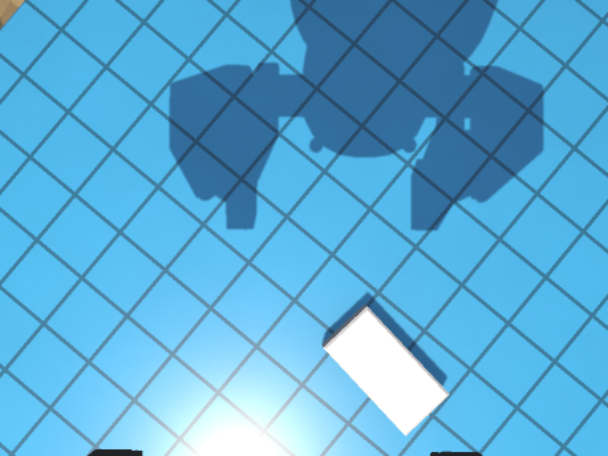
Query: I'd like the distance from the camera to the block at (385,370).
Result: 27.2 cm
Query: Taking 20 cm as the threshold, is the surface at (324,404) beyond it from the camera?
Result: yes
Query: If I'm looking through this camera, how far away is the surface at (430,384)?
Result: 27.2 cm
